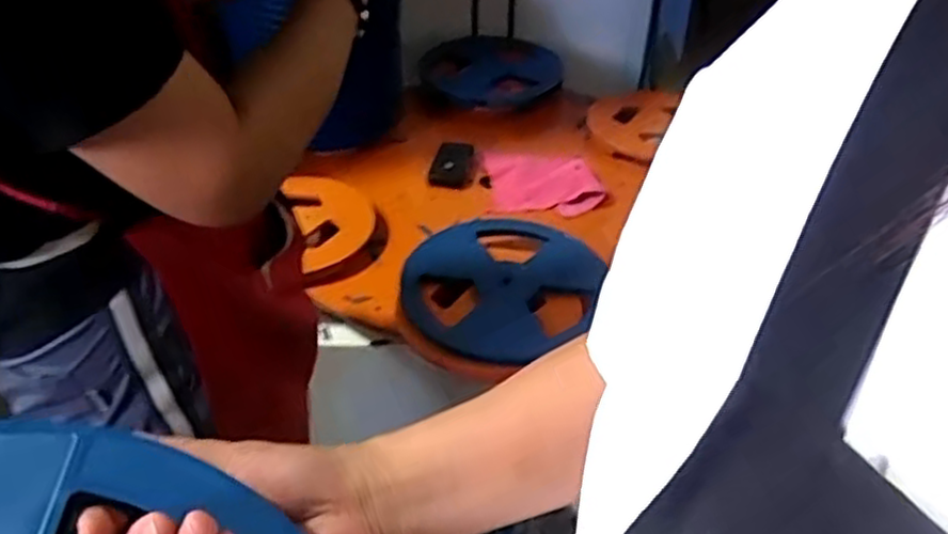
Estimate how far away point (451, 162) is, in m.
1.495
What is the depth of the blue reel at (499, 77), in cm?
175.0
